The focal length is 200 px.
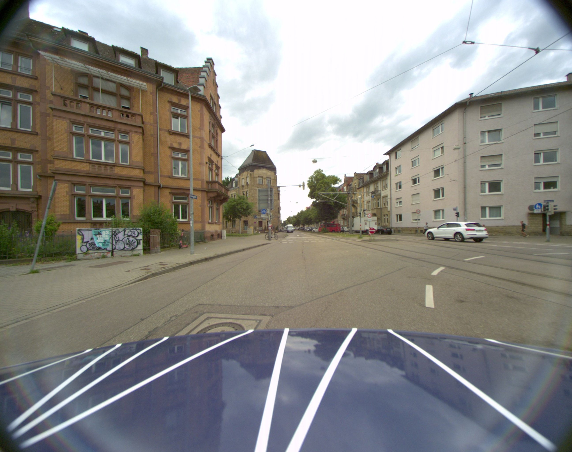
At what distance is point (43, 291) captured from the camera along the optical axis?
5233 millimetres

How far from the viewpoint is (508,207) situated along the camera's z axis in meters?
22.5

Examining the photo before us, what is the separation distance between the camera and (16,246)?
837 cm

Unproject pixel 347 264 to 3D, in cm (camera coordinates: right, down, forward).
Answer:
(257, 156, 856)

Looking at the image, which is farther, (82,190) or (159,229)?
(82,190)

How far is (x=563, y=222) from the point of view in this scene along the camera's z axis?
21123mm

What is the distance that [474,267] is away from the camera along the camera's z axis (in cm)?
757

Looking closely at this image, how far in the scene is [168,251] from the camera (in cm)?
1195

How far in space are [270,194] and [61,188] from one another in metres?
15.3

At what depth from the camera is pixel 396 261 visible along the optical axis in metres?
9.06

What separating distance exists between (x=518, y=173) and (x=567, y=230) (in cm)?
736

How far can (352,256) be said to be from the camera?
10613 millimetres

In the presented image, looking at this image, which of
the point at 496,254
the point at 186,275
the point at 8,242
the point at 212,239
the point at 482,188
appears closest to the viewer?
the point at 186,275

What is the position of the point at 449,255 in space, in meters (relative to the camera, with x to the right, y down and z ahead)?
(8.45, 1.39, 10.45)

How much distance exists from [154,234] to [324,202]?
99.0ft

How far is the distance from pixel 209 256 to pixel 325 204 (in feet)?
96.0

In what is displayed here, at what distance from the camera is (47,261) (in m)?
8.57

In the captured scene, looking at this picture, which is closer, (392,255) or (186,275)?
(186,275)

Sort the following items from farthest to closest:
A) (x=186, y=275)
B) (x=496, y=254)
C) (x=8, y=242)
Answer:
(x=496, y=254)
(x=8, y=242)
(x=186, y=275)

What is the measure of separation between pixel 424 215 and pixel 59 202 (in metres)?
38.3

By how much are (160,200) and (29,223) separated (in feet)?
23.6

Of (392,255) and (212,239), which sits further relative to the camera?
(212,239)

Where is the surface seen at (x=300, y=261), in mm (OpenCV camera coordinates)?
(651, 1614, 9711)
